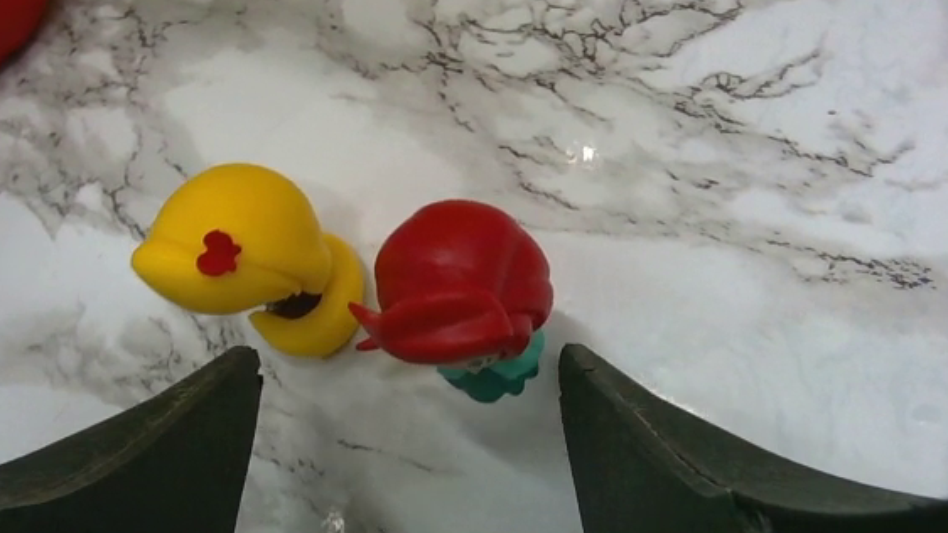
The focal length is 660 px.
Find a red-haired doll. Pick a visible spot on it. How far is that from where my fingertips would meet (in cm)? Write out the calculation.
Where the fingertips would meet: pixel (407, 366), depth ≈ 14.9 cm
Red-haired doll: pixel (466, 296), depth ≈ 11.3 cm
Forward = object depth - fingertip depth = 11.3 - 14.9 = -3.6 cm
Right of the fingertips ≈ 1.1 cm
Down from the fingertips ≈ -1.7 cm
Distance = sqrt(forward^2 + right^2 + down^2) = sqrt((-3.6)^2 + 1.1^2 + (-1.7)^2) = 4.1 cm
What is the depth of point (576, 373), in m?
0.133
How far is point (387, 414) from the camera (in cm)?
16.5
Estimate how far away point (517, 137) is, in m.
0.181
